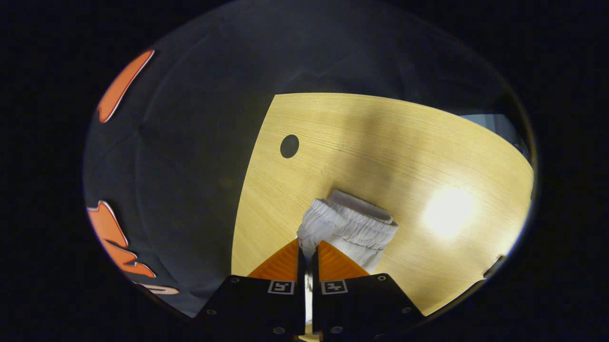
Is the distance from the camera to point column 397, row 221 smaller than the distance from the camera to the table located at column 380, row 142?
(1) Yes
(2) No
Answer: (1)
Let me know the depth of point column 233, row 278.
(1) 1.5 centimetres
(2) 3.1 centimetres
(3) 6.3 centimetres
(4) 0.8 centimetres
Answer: (3)
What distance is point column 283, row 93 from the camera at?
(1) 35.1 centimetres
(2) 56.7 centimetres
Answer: (1)
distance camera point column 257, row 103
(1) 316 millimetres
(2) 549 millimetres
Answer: (1)
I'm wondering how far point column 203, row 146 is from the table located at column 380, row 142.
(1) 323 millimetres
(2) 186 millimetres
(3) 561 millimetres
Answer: (1)
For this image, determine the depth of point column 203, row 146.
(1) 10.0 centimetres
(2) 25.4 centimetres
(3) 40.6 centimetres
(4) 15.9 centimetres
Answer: (2)
